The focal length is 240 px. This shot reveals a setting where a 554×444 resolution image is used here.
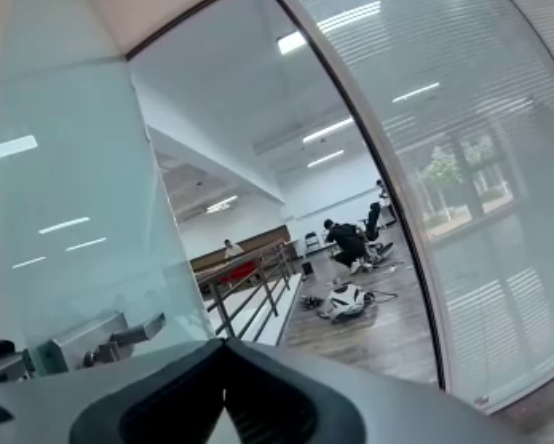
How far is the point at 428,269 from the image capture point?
837mm

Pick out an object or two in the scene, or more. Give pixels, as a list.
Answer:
- door (61, 178)

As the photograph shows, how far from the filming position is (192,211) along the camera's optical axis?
358.7 cm

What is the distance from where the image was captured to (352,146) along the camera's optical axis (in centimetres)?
406.6

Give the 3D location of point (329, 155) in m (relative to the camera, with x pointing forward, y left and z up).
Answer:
(4.111, -0.919, 1.123)

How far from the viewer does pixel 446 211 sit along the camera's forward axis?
83.6cm

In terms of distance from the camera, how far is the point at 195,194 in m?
3.488

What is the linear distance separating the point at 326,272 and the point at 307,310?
1.145m

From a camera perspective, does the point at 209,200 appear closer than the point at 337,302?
No

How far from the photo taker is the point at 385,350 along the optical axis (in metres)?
1.695

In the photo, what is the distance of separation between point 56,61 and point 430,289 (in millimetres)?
1599

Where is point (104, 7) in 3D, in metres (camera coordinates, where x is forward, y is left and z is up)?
(0.925, 0.974, 1.332)

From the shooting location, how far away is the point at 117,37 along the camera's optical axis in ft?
3.230

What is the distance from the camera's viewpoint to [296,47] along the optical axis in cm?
217.9

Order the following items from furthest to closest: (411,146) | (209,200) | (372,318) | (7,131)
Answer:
(209,200) > (372,318) > (411,146) > (7,131)

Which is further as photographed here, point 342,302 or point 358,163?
point 358,163

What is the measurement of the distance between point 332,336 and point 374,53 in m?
2.217

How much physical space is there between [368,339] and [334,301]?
64.0 centimetres
